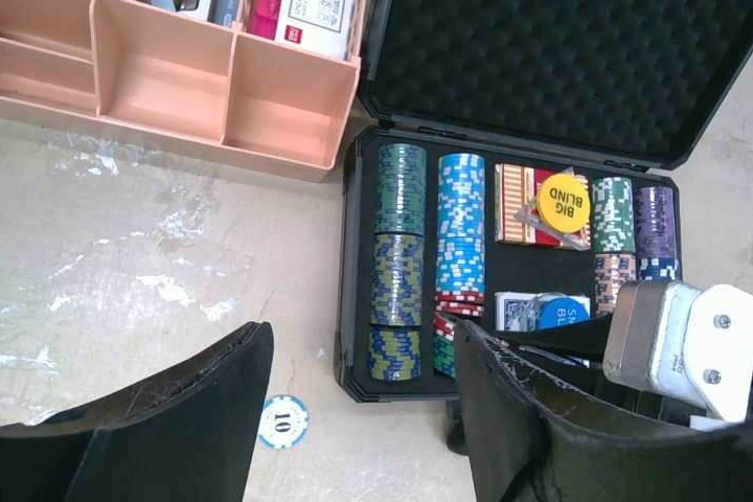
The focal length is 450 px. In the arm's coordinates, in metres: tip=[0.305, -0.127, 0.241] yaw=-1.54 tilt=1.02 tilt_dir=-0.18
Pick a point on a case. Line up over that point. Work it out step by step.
Case: at (562, 84)
Going straight down, the gripper lands at: (285, 327)
Error right in the picture ≈ 0.219 m
Error up in the picture ≈ 0.206 m
Picture right, in the arm's axes = (cos(yaw), sin(yaw)) = (cos(-1.54), sin(-1.54)) = (0.031, -1.000)
Picture up, in the arm's axes = (-sin(yaw), cos(yaw)) = (1.000, 0.031)
Move = error right · picture right + error up · picture up = 0.219 · (0.031, -1.000) + 0.206 · (1.000, 0.031) = (0.213, -0.213) m
Target = tip + move = (0.305, -0.127) + (0.213, -0.213) = (0.518, -0.340) m
Distance to move = √(0.213² + (-0.213)²) = 0.301 m
Lined up to begin with (within 0.02 m)? 0.301 ≥ 0.02, so no
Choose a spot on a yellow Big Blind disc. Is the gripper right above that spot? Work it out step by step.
Yellow Big Blind disc: at (565, 204)
Going straight down, the gripper lands at: (285, 327)
Error right in the picture ≈ 0.214 m
Error up in the picture ≈ 0.098 m
Picture right, in the arm's axes = (cos(yaw), sin(yaw)) = (cos(-1.54), sin(-1.54)) = (0.031, -1.000)
Picture up, in the arm's axes = (-sin(yaw), cos(yaw)) = (1.000, 0.031)
Move = error right · picture right + error up · picture up = 0.214 · (0.031, -1.000) + 0.098 · (1.000, 0.031) = (0.105, -0.211) m
Target = tip + move = (0.305, -0.127) + (0.105, -0.211) = (0.410, -0.338) m
Distance to move = √(0.105² + (-0.211)²) = 0.236 m
Lined up (within 0.02 m)? 0.236 ≥ 0.02, so no
